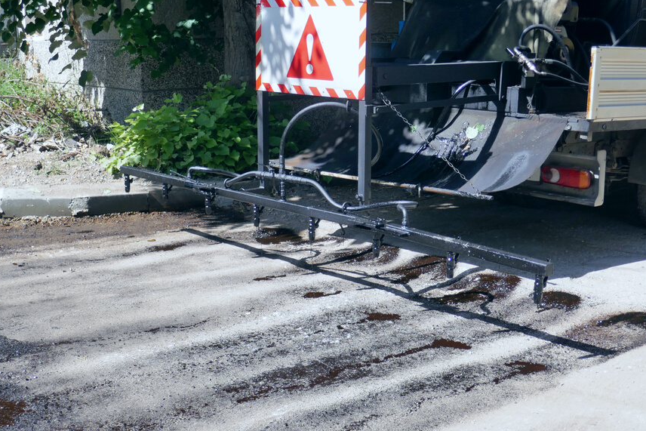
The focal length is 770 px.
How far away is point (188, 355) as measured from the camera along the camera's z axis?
425 cm

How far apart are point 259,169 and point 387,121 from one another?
4.05 ft

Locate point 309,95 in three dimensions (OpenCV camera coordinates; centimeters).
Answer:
(-11, -91, 584)

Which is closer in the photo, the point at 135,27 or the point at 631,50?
the point at 631,50

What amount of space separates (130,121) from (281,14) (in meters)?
3.04

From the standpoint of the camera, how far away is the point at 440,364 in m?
4.22

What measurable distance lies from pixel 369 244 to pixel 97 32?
4.44 m

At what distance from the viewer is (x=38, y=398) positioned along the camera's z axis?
12.2 feet

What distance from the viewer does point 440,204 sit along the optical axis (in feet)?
26.4

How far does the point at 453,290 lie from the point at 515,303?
46cm

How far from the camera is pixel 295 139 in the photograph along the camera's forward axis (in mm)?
9413

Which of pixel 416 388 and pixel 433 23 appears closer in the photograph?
pixel 416 388

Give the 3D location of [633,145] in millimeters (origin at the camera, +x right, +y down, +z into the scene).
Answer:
(2609, -590, 6531)

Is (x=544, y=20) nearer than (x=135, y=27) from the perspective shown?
Yes

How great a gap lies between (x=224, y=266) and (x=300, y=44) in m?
1.79

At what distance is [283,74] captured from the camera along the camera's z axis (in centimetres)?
604

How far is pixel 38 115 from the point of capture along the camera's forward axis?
9717 mm

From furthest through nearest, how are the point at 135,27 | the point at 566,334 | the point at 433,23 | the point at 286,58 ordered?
1. the point at 135,27
2. the point at 433,23
3. the point at 286,58
4. the point at 566,334

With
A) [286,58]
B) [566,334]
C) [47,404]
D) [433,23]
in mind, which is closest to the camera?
[47,404]

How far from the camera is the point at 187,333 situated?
15.0 ft

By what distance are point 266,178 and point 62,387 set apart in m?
3.00

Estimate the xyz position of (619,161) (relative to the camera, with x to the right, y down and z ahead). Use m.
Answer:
(2.51, -0.46, 6.56)

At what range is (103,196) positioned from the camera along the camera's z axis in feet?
25.0
